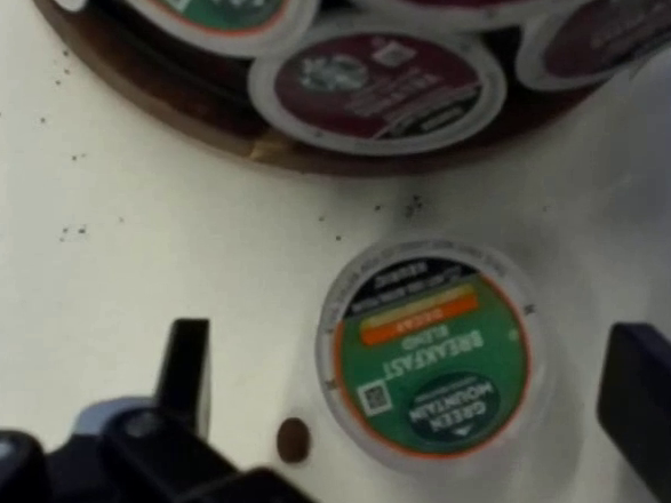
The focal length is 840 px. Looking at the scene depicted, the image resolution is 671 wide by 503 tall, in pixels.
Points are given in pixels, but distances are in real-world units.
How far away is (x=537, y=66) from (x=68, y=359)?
0.403 ft

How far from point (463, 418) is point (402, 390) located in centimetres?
1.3

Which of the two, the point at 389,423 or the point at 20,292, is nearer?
the point at 389,423

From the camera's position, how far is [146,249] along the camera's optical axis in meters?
0.20

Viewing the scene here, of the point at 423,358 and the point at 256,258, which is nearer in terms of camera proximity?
the point at 423,358

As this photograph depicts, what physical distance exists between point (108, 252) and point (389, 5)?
0.11 metres

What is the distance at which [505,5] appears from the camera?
0.13 metres

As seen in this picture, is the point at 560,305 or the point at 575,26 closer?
the point at 575,26

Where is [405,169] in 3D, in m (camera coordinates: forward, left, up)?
(0.212, -0.017, 0.020)

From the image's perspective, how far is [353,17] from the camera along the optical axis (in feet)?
0.48

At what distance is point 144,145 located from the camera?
0.21 metres

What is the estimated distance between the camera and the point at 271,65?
0.528ft

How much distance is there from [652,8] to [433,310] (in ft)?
0.22

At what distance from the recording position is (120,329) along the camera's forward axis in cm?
20.0

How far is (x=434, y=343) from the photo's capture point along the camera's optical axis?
0.562ft

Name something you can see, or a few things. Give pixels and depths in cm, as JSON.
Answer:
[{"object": "green pod", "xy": [432, 360], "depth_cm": 17.0}, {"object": "loose bean", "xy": [292, 441], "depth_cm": 20.2}, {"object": "counter", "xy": [29, 293], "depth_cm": 19.7}]

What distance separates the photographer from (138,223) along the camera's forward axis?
206mm

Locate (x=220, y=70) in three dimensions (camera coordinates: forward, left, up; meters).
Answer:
(0.180, 0.025, 0.039)
